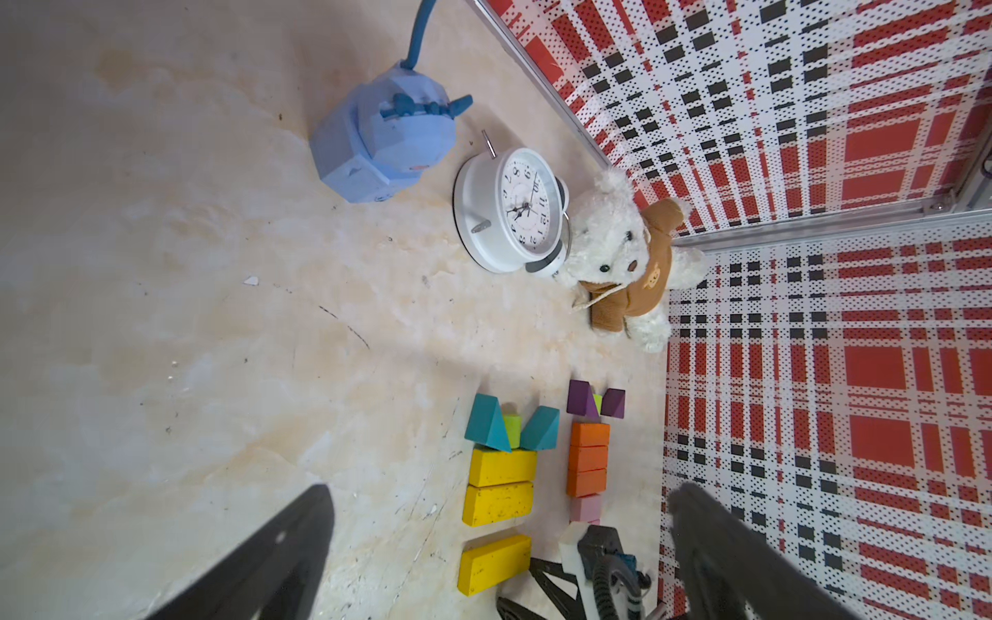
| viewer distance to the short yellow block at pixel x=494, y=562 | 13.3 inches. |
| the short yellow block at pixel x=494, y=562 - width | 1.6 inches. |
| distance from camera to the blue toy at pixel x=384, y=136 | 7.6 inches. |
